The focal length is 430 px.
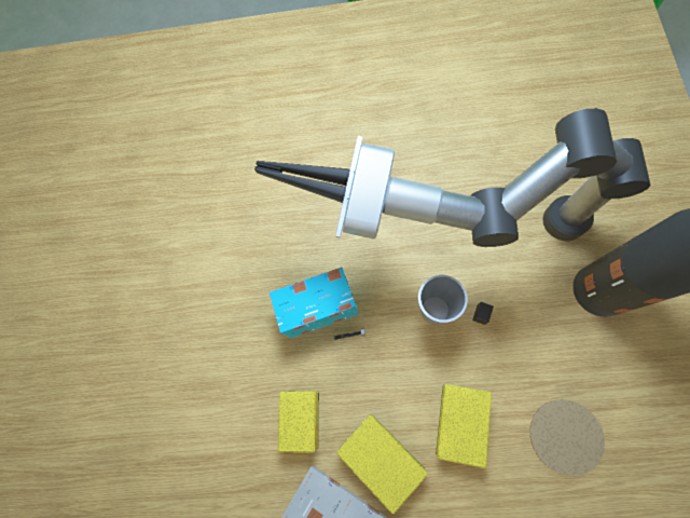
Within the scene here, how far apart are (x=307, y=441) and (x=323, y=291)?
223 mm

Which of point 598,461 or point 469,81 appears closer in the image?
point 598,461

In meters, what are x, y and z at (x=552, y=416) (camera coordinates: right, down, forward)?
(0.313, 0.236, 0.641)

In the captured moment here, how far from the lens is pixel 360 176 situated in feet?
1.694

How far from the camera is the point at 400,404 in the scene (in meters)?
0.669

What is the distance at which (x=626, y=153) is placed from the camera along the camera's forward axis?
1.686 ft

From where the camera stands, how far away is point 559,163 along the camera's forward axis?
48.4 cm

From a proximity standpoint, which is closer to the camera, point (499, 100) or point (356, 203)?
point (356, 203)

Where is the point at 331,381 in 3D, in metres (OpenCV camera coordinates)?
(-0.022, 0.198, 0.689)

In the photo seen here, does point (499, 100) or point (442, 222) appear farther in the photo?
point (499, 100)

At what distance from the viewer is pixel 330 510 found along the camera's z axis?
0.623m

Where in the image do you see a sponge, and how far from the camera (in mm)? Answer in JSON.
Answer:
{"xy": [464, 425], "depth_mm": 622}

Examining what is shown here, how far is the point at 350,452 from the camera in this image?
24.59 inches

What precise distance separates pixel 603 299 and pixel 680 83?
478 millimetres

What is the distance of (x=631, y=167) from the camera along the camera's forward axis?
0.521m

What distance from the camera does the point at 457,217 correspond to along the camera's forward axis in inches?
20.26

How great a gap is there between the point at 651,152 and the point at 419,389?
0.580m

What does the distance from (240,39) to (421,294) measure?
679 mm

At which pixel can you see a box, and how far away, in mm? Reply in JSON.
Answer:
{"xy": [313, 303], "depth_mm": 650}
